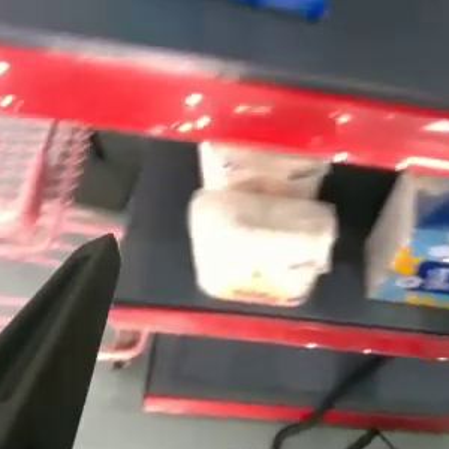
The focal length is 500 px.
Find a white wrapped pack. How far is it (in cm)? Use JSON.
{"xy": [262, 244], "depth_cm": 56.6}
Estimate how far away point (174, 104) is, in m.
0.300
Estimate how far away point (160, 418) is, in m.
1.127
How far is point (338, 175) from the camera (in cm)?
78.0
